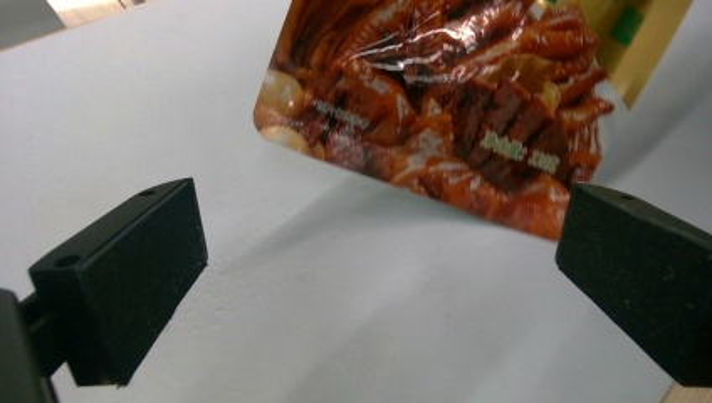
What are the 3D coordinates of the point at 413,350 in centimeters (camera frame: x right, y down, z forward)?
(2.4, 6.1, 14.9)

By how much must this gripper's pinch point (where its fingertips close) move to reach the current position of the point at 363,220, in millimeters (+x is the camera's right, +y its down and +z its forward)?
(-6, 8, 79)

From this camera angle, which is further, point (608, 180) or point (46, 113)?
point (46, 113)

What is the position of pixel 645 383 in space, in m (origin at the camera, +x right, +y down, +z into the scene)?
(0.110, 0.069, 0.137)

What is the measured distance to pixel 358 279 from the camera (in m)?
0.17

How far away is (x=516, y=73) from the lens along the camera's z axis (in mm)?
157

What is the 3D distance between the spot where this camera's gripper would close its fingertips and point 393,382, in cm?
7.6

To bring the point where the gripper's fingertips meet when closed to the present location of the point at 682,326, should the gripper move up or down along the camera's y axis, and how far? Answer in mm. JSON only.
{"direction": "down", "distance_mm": 19}

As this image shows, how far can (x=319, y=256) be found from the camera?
0.18 metres

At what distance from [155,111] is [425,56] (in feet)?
0.67

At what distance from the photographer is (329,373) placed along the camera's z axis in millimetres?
146

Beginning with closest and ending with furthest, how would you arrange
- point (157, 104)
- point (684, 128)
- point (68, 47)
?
point (684, 128) → point (157, 104) → point (68, 47)

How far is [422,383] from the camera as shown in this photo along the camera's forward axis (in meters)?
0.14

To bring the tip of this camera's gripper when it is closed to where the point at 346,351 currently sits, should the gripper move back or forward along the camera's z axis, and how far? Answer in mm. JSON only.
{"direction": "forward", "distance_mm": 39}

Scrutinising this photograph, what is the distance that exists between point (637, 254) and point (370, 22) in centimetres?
12.8

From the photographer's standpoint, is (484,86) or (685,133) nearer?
(484,86)

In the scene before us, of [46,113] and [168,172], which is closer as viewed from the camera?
[168,172]

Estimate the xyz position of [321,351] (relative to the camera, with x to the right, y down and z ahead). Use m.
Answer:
(-0.014, 0.062, 0.151)

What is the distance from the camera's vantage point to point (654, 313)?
64 millimetres

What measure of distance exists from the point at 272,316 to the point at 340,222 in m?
0.06

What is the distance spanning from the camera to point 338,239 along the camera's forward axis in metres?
0.18

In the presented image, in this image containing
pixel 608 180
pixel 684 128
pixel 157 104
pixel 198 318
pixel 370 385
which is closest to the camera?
pixel 370 385

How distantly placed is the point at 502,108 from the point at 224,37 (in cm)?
26.6

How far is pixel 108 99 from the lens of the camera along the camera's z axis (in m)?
0.27

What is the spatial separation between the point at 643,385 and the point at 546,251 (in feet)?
0.20

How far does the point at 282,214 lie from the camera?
7.75 inches

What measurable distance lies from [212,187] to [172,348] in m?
0.09
